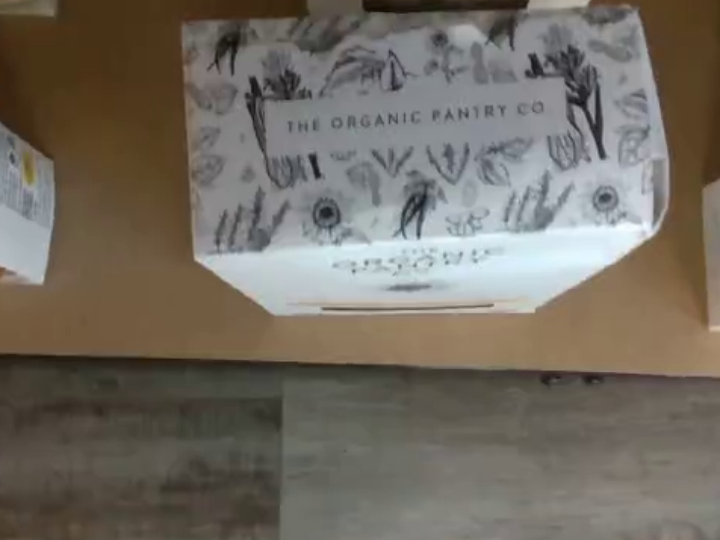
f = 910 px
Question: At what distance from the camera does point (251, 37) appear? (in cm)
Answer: 24.0 centimetres

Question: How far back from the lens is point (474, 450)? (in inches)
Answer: 18.8 inches

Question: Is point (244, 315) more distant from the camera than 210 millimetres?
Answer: yep

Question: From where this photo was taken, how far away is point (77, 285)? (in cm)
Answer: 41.9 centimetres

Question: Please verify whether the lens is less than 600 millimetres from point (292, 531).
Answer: yep

